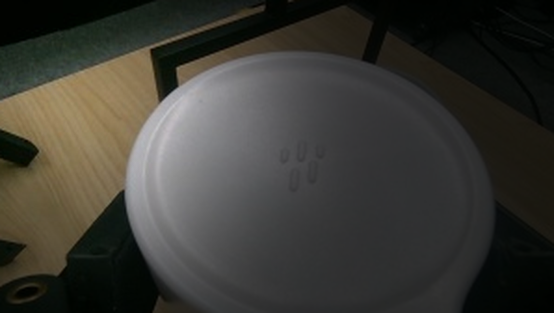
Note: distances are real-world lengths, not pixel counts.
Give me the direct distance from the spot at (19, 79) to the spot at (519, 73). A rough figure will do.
1763 mm
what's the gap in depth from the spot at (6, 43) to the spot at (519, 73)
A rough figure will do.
448 mm
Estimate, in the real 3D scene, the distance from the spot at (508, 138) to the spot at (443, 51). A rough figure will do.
1372 mm
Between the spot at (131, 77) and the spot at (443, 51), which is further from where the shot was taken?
The spot at (443, 51)
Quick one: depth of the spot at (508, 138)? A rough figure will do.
416 mm
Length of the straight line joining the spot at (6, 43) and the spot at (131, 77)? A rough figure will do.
1041 mm
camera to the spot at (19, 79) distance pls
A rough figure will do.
1187 mm
